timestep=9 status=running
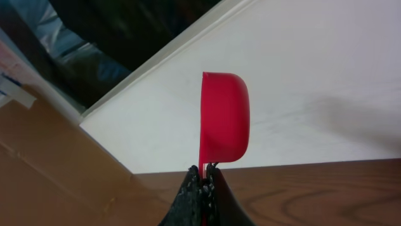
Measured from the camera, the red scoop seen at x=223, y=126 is ten centimetres away.
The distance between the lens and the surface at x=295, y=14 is twenty-eight centimetres.
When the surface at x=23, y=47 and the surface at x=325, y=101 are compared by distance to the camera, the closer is the surface at x=325, y=101.
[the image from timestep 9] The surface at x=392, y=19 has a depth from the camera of twenty-five centimetres.
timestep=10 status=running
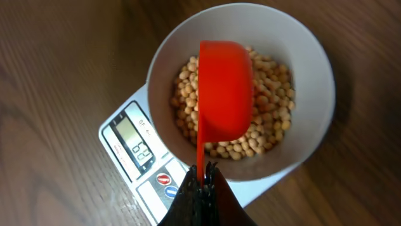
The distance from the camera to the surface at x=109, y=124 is twenty-two centimetres.
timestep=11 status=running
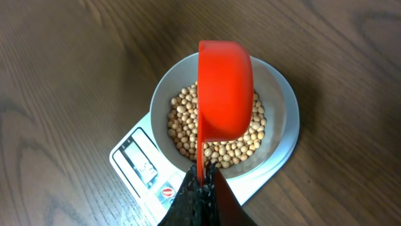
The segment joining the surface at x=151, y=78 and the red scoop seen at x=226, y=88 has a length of twenty-two centimetres.
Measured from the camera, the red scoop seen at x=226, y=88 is ten centimetres away.
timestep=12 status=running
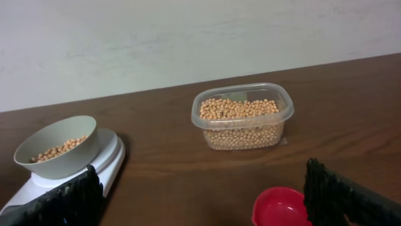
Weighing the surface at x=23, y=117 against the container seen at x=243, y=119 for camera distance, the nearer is the container seen at x=243, y=119.
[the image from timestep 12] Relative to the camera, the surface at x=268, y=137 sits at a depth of thirty-three centimetres.
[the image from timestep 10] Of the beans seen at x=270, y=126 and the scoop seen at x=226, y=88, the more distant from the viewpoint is the beans.
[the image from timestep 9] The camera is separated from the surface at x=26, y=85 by eighty centimetres.
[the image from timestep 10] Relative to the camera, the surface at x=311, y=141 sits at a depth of twelve centimetres.
